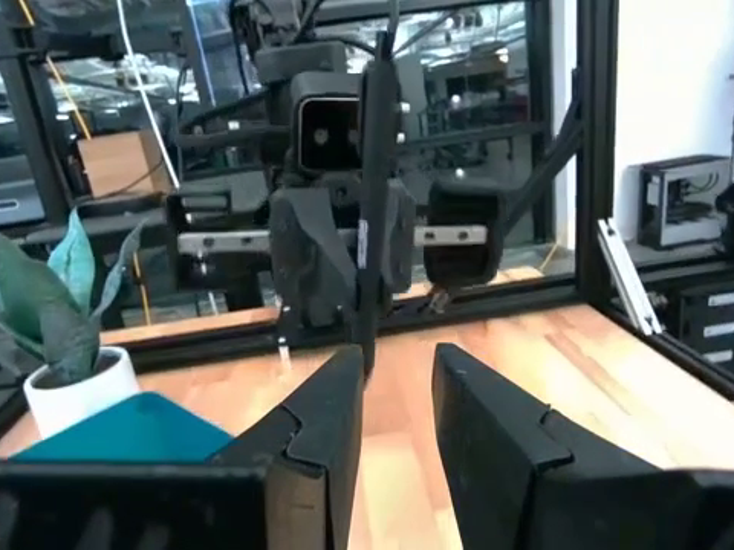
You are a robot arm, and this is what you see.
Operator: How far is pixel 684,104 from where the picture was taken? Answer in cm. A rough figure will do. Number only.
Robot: 311
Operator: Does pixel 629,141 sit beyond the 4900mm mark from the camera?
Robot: nope
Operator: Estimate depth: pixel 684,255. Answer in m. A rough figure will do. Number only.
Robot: 0.72
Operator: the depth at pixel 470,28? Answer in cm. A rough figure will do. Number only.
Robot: 317
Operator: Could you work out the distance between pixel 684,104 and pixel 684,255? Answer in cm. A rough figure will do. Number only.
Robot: 301
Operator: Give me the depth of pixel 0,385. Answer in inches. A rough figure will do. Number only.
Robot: 99
